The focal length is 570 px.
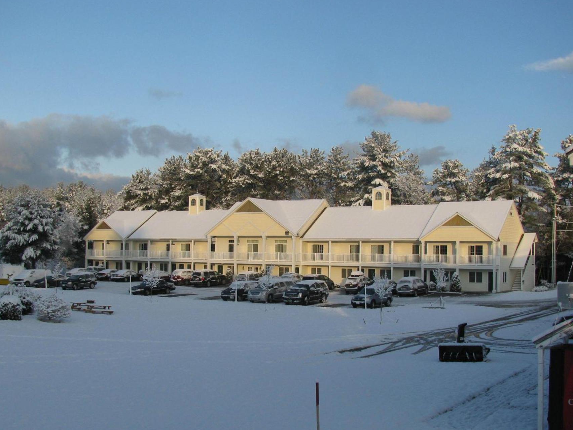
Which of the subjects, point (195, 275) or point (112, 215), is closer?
point (195, 275)

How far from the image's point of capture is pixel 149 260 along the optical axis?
210 feet

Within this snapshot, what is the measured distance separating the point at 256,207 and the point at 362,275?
15012 mm

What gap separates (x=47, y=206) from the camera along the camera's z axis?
6213 centimetres

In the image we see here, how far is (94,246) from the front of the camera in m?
69.4

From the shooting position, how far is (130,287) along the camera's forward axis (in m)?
44.0

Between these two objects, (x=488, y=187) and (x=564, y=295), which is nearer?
(x=564, y=295)

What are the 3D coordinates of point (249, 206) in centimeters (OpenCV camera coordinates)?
(-389, -89, 6019)

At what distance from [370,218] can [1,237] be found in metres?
38.6

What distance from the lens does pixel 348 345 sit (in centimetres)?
2260

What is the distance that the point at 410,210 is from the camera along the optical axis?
58.6 m

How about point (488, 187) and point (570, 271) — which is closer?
point (570, 271)

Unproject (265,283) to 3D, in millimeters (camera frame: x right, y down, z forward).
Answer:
(-1395, 4602, 38257)

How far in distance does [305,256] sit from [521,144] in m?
29.7

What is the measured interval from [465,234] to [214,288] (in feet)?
74.7

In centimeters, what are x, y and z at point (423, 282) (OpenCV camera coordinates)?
(1108, 547, 4672)

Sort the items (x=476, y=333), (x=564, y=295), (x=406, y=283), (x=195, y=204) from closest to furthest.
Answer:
(x=564, y=295) < (x=476, y=333) < (x=406, y=283) < (x=195, y=204)

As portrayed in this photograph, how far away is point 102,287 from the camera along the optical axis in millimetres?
49369

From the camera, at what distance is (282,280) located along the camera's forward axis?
40698mm

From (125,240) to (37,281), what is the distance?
17.7m

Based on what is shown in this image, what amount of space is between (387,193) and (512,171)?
1692cm

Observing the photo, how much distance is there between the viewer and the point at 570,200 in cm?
6747

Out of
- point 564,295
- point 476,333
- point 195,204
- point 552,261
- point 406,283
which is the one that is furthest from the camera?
point 195,204
